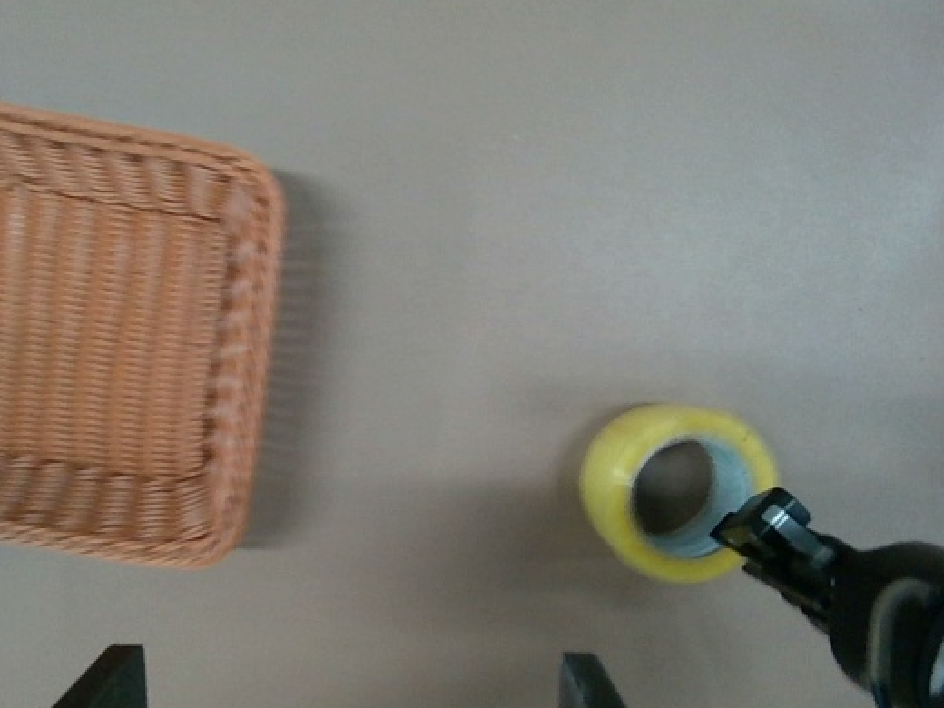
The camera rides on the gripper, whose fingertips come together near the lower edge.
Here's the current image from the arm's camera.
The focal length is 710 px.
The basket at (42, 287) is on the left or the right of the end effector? left
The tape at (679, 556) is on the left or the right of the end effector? right
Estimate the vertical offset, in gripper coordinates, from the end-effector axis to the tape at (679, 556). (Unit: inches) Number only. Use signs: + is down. 1.9
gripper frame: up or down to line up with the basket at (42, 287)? up
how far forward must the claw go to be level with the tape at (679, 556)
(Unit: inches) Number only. 11.2
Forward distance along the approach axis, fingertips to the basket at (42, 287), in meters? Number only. 0.295
